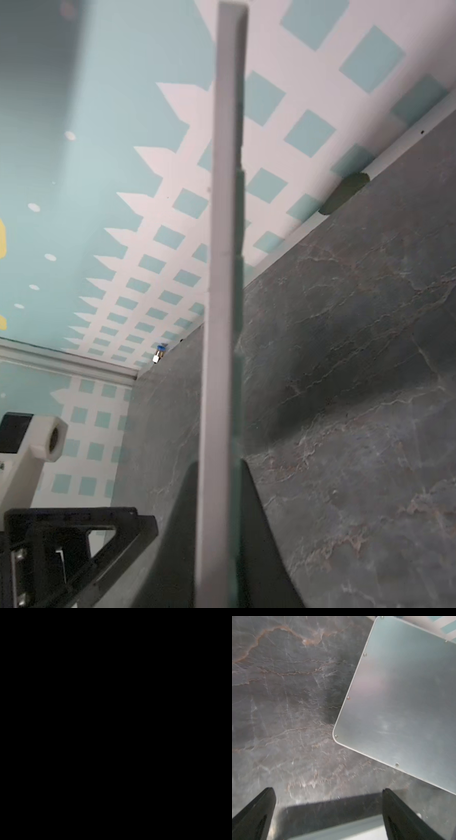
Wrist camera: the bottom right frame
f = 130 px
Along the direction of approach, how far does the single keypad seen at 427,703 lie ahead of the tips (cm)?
Around 8.3 centimetres

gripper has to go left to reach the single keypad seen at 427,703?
No

